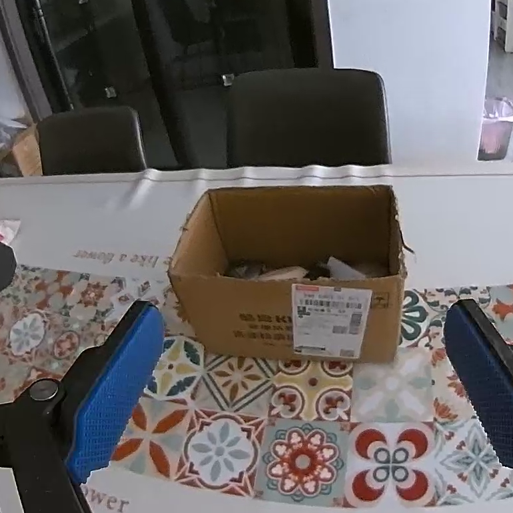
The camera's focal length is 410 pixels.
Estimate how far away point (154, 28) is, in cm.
152.9
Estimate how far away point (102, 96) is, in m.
1.813
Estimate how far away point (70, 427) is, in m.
0.067
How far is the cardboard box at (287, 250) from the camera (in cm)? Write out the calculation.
Physical size ≈ 19.5 cm
Endpoints: (287, 187), (287, 358)
Apparent size = 358 − 187 = 171 px
Depth = focal length × physical size ÷ apparent size = 410 × 19.5 ÷ 171 = 46.8 cm
